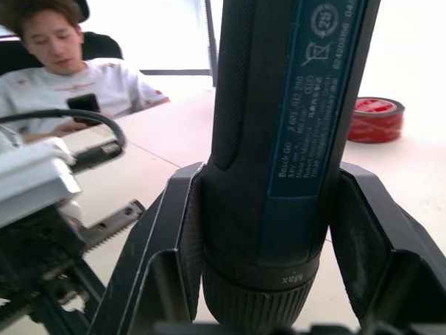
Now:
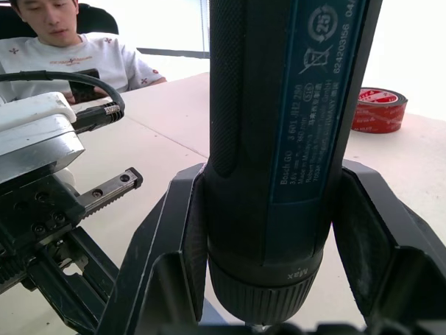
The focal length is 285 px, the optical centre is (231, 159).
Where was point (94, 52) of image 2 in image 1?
[98, 78]
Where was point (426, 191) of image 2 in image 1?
[426, 202]
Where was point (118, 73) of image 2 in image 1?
[121, 97]
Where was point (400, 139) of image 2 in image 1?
[398, 148]
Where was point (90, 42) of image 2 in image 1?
[94, 68]
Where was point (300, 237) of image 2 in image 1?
on the gripper
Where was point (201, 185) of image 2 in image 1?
on the gripper
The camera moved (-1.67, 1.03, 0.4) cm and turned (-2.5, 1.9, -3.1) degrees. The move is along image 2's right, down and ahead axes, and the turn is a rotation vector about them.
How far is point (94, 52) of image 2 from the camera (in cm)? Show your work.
Match in image 1: (98, 78)
Lens distortion: small
Corrected for the turn = (98, 78) rotated by (2.5, -1.9, 3.1) degrees = (89, 55)
Parallax in x = 89 - 94 = -5 px, too small to triangulate
Estimated depth ~ 100.5 cm
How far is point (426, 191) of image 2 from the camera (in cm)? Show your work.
Match in image 1: (426, 202)
Lens distortion: too large to triangulate
Estimated depth ~ 32.9 cm
